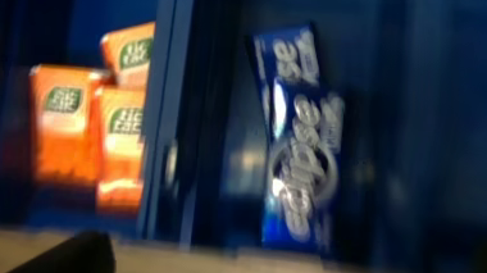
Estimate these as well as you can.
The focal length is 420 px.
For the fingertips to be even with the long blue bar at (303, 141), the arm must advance 9 cm.
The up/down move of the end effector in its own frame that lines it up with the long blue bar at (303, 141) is 3 cm down.
